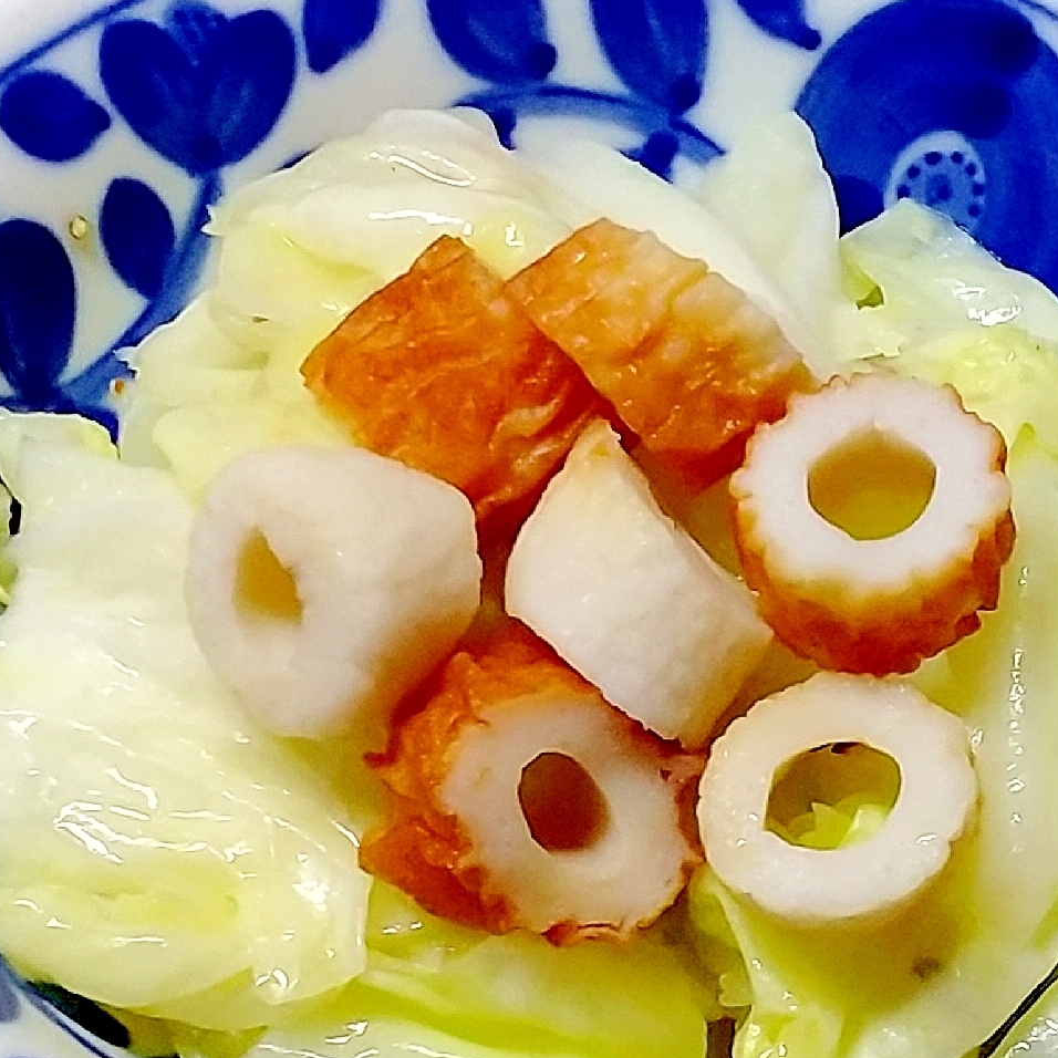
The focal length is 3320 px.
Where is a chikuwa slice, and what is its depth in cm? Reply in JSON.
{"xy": [533, 801], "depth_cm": 28.2}
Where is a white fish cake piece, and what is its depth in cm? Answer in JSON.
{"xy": [633, 595], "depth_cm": 27.2}
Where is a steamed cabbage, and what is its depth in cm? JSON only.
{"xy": [711, 989], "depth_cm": 28.9}
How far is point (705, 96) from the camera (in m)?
0.337
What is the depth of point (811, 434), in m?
0.282
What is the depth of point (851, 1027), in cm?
27.9
